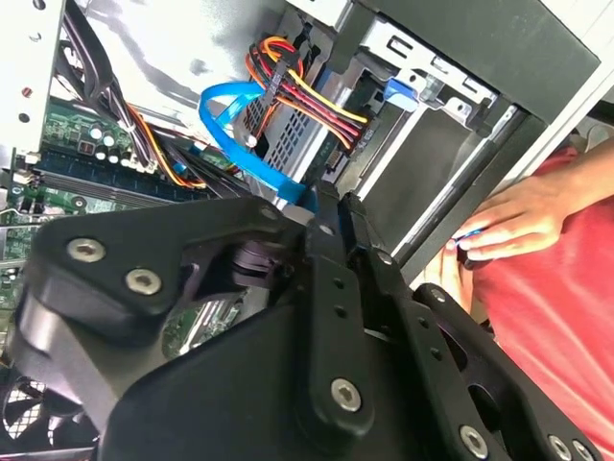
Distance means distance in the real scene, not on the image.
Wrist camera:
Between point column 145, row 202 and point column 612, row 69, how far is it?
About 0.489 metres, straight-line.
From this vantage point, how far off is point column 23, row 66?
0.128 metres.
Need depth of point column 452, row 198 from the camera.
Around 0.222 metres.
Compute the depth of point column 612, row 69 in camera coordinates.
It's about 0.397 metres away.
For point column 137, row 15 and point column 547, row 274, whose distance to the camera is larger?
The more distant is point column 547, row 274.
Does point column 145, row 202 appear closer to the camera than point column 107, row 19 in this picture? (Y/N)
N
